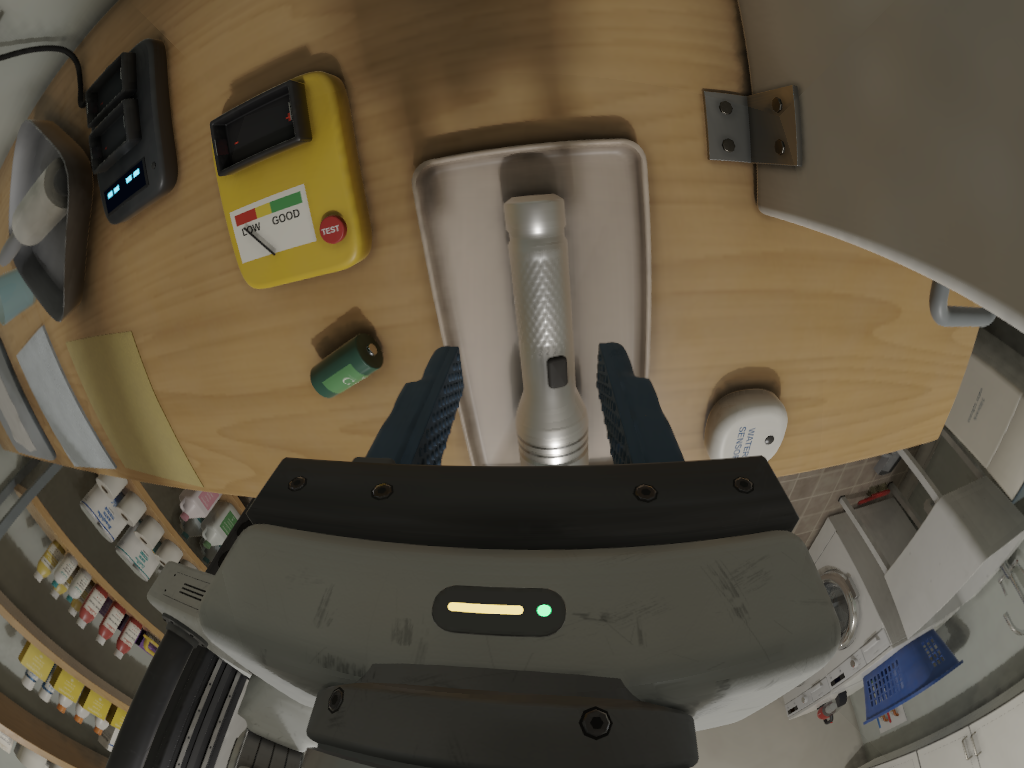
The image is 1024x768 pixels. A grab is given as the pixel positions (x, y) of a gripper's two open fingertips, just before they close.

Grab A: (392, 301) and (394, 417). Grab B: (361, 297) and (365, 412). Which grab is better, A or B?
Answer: B

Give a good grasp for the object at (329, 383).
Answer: [[329, 332], [371, 386]]

